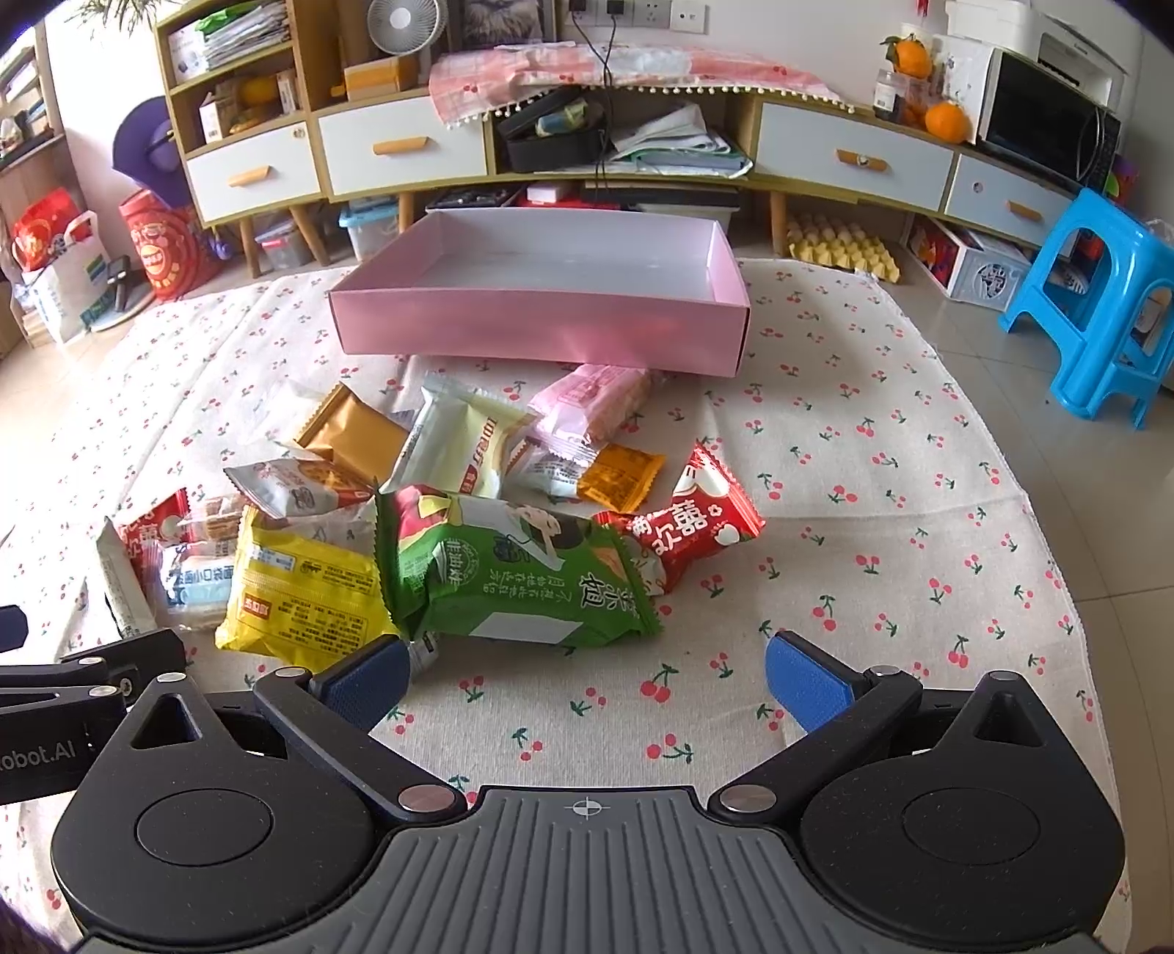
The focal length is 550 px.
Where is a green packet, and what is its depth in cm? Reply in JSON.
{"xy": [483, 568], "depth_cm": 17.2}
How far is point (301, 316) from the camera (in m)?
0.398
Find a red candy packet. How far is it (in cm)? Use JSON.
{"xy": [711, 514], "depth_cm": 23.0}
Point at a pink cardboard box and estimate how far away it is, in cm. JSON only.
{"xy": [486, 273], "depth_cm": 42.3}
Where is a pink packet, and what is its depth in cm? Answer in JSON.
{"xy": [585, 405], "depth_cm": 27.5}
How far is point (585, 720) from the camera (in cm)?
20.6
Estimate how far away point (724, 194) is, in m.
1.006
